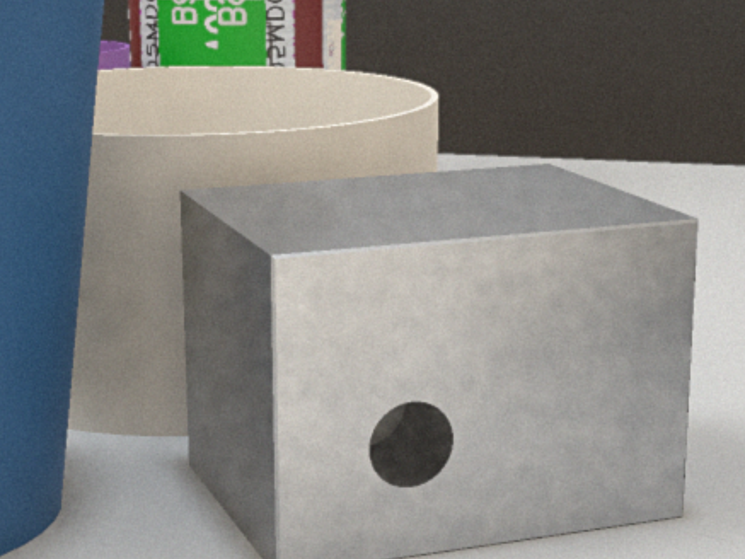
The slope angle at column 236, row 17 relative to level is 90°.
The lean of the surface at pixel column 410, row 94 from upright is 1°.
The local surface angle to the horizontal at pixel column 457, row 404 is 90°.
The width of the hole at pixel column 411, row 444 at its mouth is 1.4cm.
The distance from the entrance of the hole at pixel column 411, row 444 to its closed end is 2.1cm.
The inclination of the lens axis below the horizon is 14°.
